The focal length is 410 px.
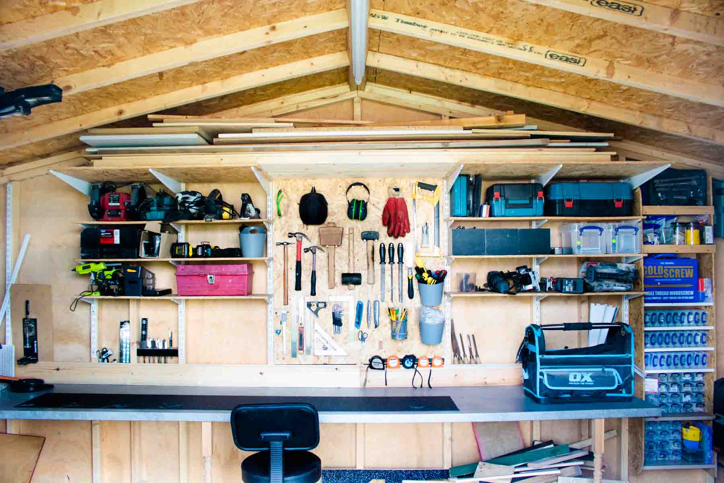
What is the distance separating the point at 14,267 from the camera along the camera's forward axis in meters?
3.14

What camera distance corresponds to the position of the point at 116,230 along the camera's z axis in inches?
114

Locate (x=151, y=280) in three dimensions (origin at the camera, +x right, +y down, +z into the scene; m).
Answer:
(-1.56, 0.29, 3.04)

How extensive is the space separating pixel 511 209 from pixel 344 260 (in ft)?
4.08

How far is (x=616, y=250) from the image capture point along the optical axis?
2914mm

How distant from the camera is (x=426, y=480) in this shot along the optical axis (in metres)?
2.88

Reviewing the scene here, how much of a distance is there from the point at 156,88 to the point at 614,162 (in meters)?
3.06

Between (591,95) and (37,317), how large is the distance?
4.27 metres

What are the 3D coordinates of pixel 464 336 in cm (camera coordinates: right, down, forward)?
(78, 72, 310)

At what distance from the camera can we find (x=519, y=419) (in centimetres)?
241

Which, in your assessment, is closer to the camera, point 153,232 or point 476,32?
point 476,32

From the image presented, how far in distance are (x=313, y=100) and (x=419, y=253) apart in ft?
4.85

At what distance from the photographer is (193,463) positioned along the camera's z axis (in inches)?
122

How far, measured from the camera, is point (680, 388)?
2.91 metres

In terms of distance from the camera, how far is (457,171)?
109 inches

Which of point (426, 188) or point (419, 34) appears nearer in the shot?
point (419, 34)

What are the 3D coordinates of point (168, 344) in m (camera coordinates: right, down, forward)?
(-1.47, 0.78, 3.12)

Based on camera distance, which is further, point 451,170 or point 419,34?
point 451,170

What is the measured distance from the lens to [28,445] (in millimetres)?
2793

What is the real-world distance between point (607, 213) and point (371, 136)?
5.67 ft

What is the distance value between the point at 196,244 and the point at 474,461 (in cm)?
268
